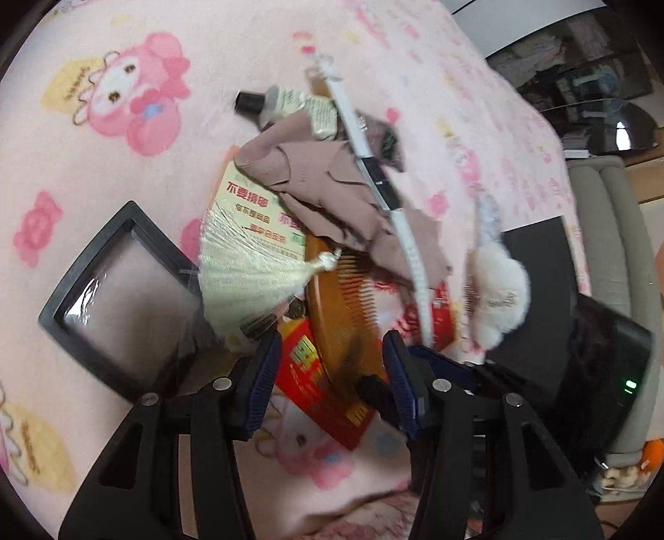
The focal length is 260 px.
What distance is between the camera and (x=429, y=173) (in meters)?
0.213

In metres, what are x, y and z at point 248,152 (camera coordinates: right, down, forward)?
(-0.043, -0.063, 0.119)

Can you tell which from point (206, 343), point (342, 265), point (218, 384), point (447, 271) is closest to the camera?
point (218, 384)

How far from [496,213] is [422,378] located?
0.951ft

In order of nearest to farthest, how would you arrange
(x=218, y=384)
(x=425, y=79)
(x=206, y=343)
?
1. (x=218, y=384)
2. (x=206, y=343)
3. (x=425, y=79)

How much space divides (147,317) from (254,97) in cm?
12.8

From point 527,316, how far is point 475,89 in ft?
1.591

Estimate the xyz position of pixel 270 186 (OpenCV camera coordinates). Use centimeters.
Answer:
(-3.0, -4.4, 12.3)

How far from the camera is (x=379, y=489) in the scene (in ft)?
0.450

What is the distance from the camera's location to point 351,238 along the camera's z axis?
142mm

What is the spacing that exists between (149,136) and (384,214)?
13.7 cm

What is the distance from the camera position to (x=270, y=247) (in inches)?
4.81

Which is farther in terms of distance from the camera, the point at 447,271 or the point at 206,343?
the point at 447,271

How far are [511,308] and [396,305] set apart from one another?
0.397 feet

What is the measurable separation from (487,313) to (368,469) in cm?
16.5

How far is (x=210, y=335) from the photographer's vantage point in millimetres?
101

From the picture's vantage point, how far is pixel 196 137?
0.339 feet

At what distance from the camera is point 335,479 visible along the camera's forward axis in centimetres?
12.1

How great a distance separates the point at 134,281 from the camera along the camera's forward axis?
86 mm

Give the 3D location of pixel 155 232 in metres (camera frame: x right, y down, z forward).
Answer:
(-0.072, -0.016, 0.087)

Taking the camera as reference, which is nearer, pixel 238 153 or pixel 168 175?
pixel 168 175

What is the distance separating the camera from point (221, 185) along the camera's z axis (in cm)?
11.1
